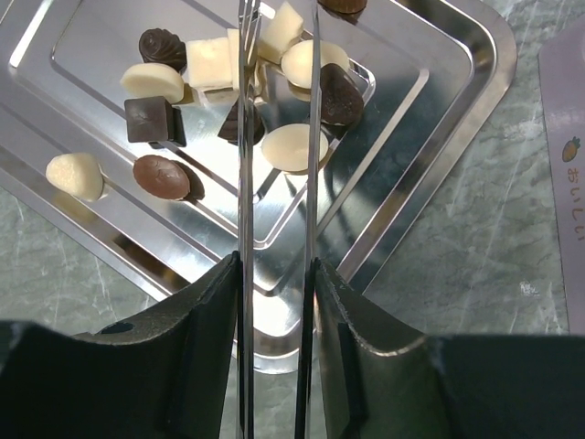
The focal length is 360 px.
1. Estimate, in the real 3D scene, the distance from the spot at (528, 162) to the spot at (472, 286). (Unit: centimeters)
about 8.3 cm
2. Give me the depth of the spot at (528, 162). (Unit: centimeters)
about 21.5 cm
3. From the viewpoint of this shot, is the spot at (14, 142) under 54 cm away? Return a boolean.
true
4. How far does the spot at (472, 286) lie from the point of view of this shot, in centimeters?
about 22.1 cm
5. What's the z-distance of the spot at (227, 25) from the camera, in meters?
about 0.230 m
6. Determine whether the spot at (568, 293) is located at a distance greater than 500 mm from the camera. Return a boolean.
false
